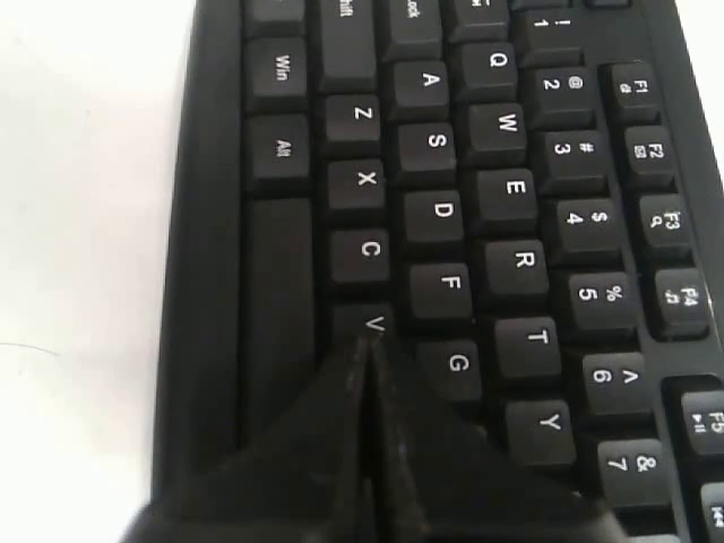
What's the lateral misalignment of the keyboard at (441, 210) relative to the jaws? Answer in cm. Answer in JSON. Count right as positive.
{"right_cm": 1.9}
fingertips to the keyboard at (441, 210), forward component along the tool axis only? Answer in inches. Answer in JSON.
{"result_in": 1.3}
